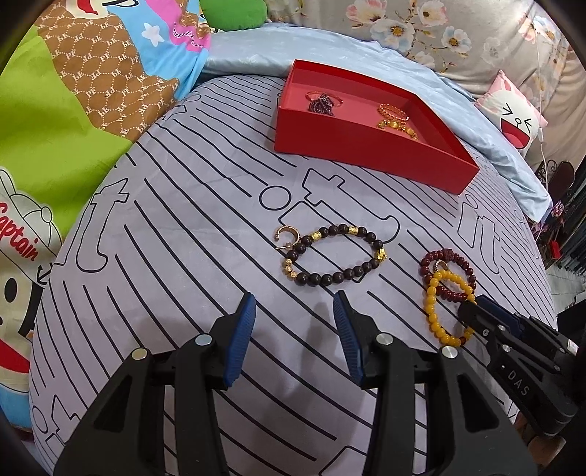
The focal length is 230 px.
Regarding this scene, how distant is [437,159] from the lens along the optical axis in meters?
0.192

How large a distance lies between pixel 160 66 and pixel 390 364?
470 millimetres

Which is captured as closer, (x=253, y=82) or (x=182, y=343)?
(x=182, y=343)

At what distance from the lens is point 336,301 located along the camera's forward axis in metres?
0.117

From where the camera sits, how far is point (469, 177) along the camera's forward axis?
0.201 meters

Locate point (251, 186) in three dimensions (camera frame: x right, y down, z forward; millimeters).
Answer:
(-34, -43, 181)

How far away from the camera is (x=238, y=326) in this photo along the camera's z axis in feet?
0.286

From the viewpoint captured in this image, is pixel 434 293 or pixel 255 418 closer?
pixel 255 418

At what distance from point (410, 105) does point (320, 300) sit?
0.411 metres

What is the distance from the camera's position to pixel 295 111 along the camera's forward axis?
0.170m

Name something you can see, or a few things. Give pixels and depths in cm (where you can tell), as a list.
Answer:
- red tray (370,156): 20.4 cm
- yellow bead bracelet (445,311)
- dark bead bracelet (322,103)
- gold ring (286,236)
- red bead bracelet (449,271)
- cartoon blanket (73,110)

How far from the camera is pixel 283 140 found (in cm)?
19.8

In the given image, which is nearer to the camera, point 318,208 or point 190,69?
point 318,208

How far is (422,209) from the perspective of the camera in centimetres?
20.2

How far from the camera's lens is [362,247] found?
16.6 centimetres

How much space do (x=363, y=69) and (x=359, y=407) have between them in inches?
23.10

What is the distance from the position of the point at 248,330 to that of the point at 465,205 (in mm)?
283

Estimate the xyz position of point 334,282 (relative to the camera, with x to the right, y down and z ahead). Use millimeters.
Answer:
(28, 30, 147)
